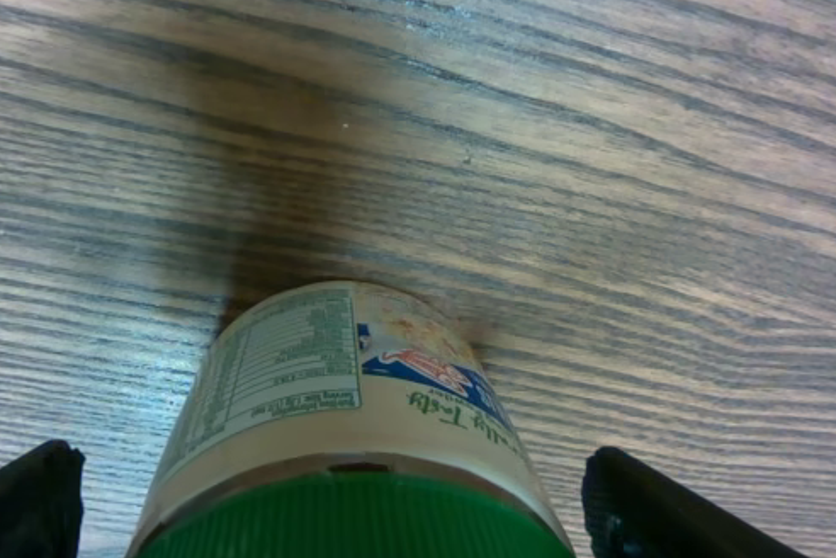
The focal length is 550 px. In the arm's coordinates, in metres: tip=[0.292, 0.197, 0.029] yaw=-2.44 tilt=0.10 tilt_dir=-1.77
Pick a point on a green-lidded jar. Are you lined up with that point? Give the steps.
Green-lidded jar: at (345, 470)
Where the gripper would land: (335, 364)
Gap right in the image ≈ -0.003 m
Gap up in the image ≈ 0.023 m, after correcting for the viewing angle (in raw pixels, the point is below the landing spot)
Image right, in the arm's axes = (cos(yaw), sin(yaw)) = (cos(-2.44), sin(-2.44)) = (-0.764, -0.645)
Image up, in the arm's axes = (-sin(yaw), cos(yaw)) = (0.645, -0.764)
Move = gap right × image right + gap up × image up = -0.003 × (-0.764, -0.645) + 0.023 × (0.645, -0.764) = (0.017, -0.016) m
Target = tip + move = (0.292, 0.197) + (0.017, -0.016) = (0.309, 0.181) m
Distance to move = √(0.017² + (-0.016)²) = 0.023 m
Lined up (within 0.02 m)? 0.023 ≥ 0.02, so no
